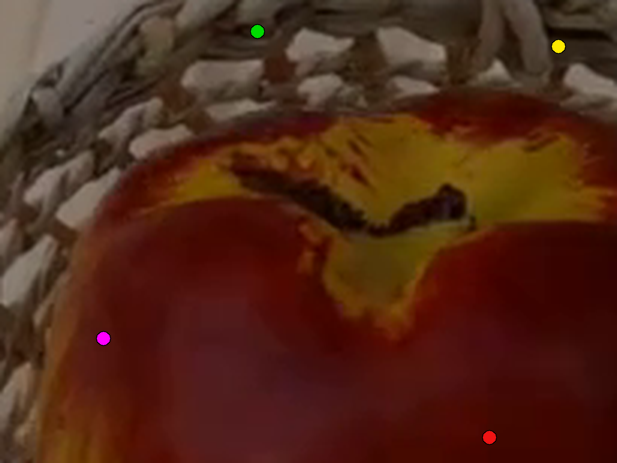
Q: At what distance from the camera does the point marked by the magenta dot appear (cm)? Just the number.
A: 7.3
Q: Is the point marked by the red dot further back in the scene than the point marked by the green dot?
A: No
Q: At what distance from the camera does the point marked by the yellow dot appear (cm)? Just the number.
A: 19.5
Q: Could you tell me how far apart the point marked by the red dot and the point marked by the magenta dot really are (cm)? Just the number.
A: 3.0
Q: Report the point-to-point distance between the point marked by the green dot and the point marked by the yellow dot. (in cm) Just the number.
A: 6.0
